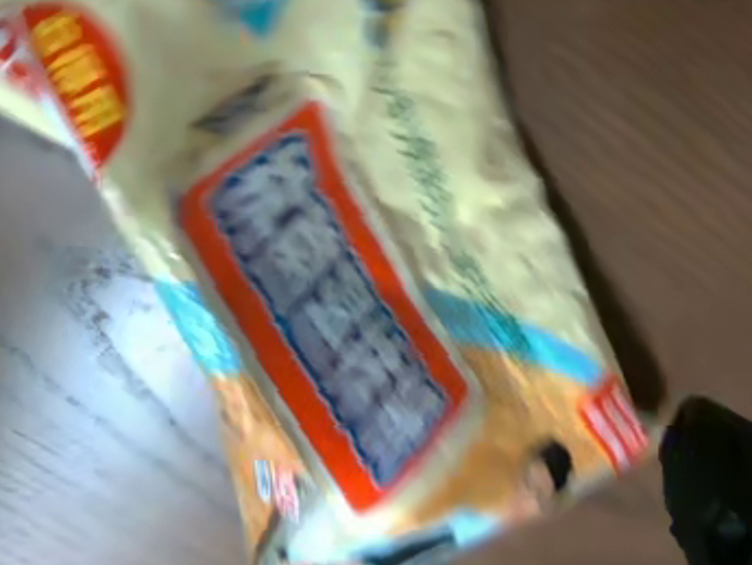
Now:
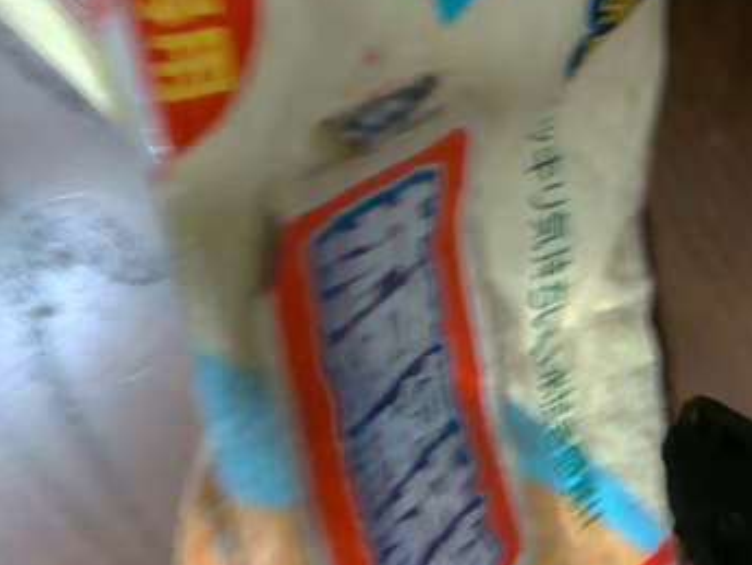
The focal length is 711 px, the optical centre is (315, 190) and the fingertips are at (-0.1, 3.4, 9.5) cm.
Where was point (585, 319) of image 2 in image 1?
[478, 213]
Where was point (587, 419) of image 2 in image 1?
[508, 290]
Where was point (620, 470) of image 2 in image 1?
[549, 325]
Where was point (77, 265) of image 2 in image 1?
[113, 275]
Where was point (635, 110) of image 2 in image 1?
[458, 48]
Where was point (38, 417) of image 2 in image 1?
[120, 399]
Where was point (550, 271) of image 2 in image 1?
[434, 184]
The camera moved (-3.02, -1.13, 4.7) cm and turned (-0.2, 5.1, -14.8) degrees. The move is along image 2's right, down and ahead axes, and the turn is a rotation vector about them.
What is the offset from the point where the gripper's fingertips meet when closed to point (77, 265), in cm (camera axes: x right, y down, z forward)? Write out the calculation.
Same point in image 1: (113, 275)
Lens distortion: small
Without the rotation = (113, 275) rotated by (0.2, -5.1, 14.8) degrees = (28, 211)
Shift in y = 211 - 265 = -54 px
Pixels from centre = 211 - 190 = 21 px
Depth = (focal length × move down - pixels from centre × move ahead) / shift = (711 × (-1.13) - 21 × 4.7) / (-54) = (-803.43 - 98.7) / (-54) = -902.13 / (-54) = 16.7 cm
Right of the camera = (x - centre x) × depth / focal length = (77 - 315) × 16.7 / 711 = -5.6 cm
Down from the camera = (y - centre y) × depth / focal length = (265 - 190) × 16.7 / 711 = 1.8 cm
From the fingertips = (right, down, depth) - fingertips = (-5.6, 1.8, 16.7) - (-0.1, 3.4, 9.5) = (-5.5, -1.6, 7.2) cm
If I closed now, would that point be between the fingertips? no
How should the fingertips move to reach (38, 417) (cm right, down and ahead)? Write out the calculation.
Same point in image 1: (120, 399)
Lens distortion: small
Without the rotation = (120, 399) rotated by (0.2, -5.1, 14.8) degrees = (2, 336)
Shift in y = 336 - 417 = -81 px
Pixels from centre = 336 - 190 = 146 px
Depth = (focal length × move down - pixels from centre × move ahead) / shift = (711 × (-1.13) - 146 × 4.7) / (-81) = (-803.43 - 686.2) / (-81) = -1489.63 / (-81) = 18.4 cm
Right of the camera = (x - centre x) × depth / focal length = (38 - 315) × 18.4 / 711 = -7.2 cm
Down from the camera = (y - centre y) × depth / focal length = (417 - 190) × 18.4 / 711 = 5.9 cm
From the fingertips = (right, down, depth) - fingertips = (-7.2, 5.9, 18.4) - (-0.1, 3.4, 9.5) = (-7.1, 2.5, 8.9) cm
If I closed now, would that point be between the fingertips? no
